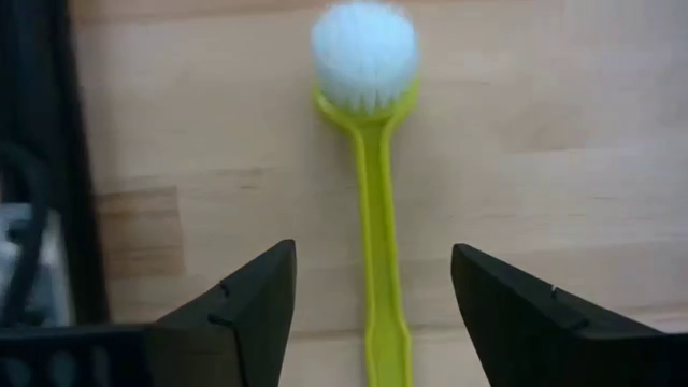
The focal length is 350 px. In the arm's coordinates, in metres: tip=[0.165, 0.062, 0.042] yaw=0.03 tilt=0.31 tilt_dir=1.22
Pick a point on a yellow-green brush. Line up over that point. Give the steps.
Yellow-green brush: at (371, 215)
Going straight down, the gripper lands at: (358, 233)
Gap right in the picture ≈ 0.006 m
Gap up in the picture ≈ 0.008 m
Picture right, in the arm's axes = (cos(yaw), sin(yaw)) = (cos(0.03), sin(0.03)) = (1.000, 0.030)
Picture up, in the arm's axes = (-sin(yaw), cos(yaw)) = (-0.030, 1.000)
Move = gap right · picture right + gap up · picture up = 0.006 · (1.000, 0.030) + 0.008 · (-0.030, 1.000) = (0.006, 0.008) m
Target = tip + move = (0.165, 0.062) + (0.006, 0.008) = (0.171, 0.070) m
Length of the move = √(0.006² + 0.008²) = 0.010 m
Lined up to begin with (within 0.02 m)? 0.010 < 0.02, so yes
